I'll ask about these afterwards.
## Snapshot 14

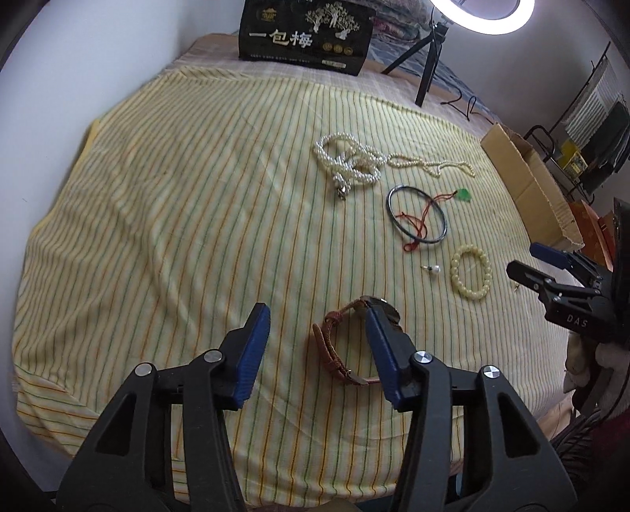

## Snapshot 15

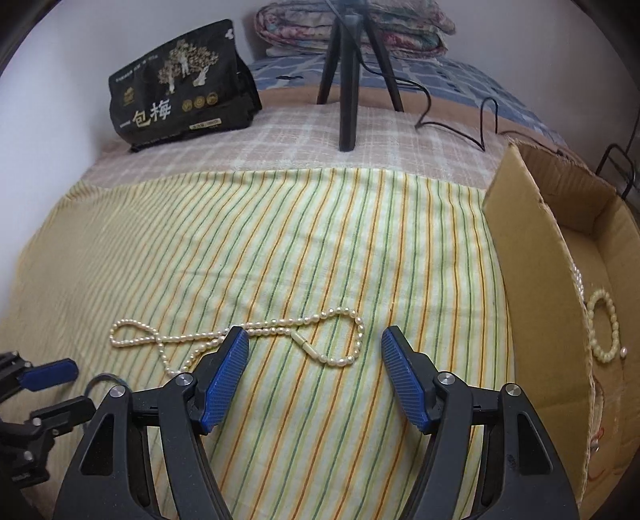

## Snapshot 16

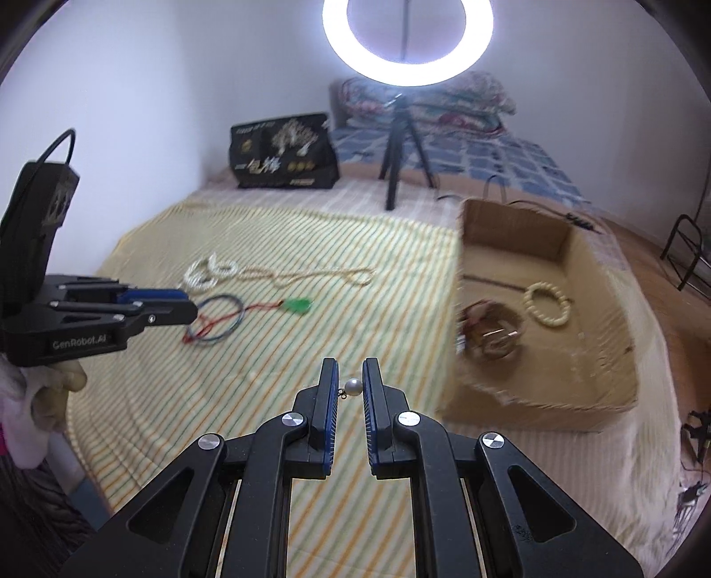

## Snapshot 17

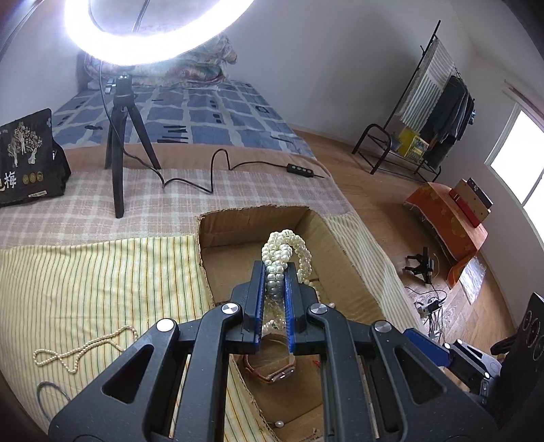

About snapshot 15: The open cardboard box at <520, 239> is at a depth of 100 mm.
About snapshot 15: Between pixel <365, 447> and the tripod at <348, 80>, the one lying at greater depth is the tripod at <348, 80>.
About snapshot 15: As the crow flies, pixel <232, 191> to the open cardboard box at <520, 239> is 204 mm.
